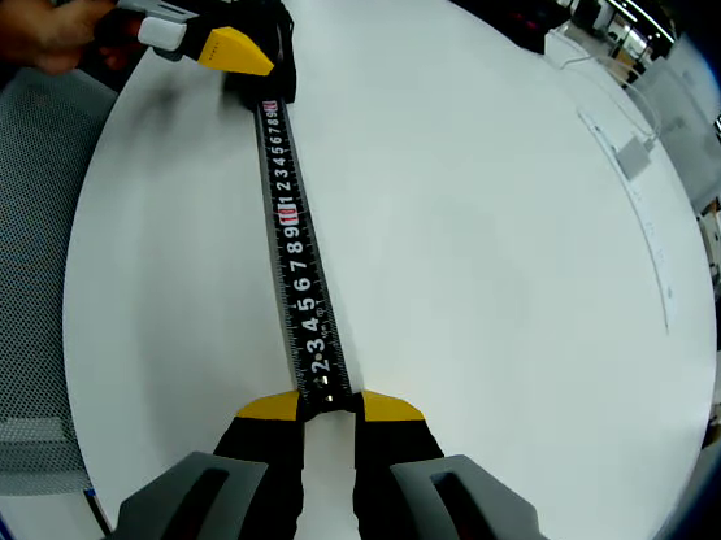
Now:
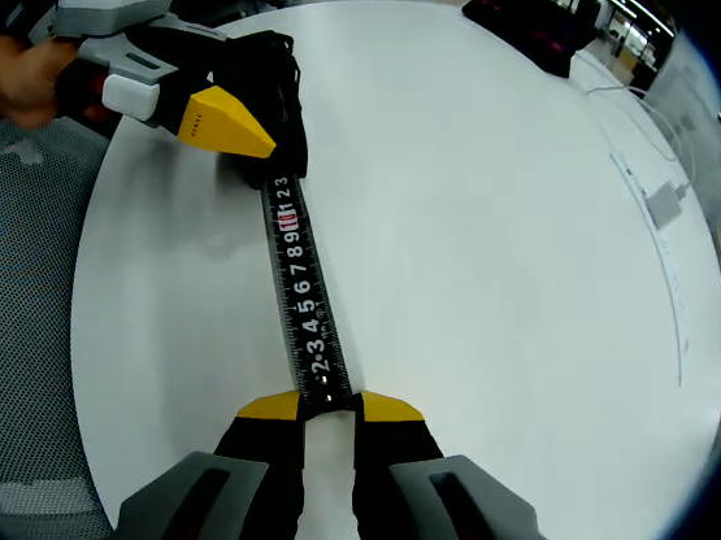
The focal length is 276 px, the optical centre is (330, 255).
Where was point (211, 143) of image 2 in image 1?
[224, 65]
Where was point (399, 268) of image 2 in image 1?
[369, 169]
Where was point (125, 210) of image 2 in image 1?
[132, 142]
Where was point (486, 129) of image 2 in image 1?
[453, 82]
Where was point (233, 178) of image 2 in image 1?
[231, 110]
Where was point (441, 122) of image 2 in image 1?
[412, 75]
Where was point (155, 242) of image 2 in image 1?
[158, 160]
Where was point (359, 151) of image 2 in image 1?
[339, 90]
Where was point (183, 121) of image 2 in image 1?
[204, 49]
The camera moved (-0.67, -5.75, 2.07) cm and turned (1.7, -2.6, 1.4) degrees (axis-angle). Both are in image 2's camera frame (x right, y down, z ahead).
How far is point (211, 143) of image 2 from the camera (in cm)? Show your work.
In image 1: (224, 65)
Lens distortion: too large to triangulate
Depth by eye ~ 12.2 cm
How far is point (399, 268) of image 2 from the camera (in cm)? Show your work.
In image 1: (369, 169)
Lens distortion: small
Without the rotation = (369, 169) rotated by (-1.7, 2.6, -1.4) degrees = (379, 176)
Disparity in y = 176 - 268 = -92 px
Pixels from centre = 176 - 255 = -79 px
Depth = (focal length * move down - pixels from centre * move ahead) / disparity = (276 * (-5.75) - (-79) * 2.07) / (-92) = (-1587 - (-163.53)) / (-92) = -1423.47 / (-92) = 15.5 cm
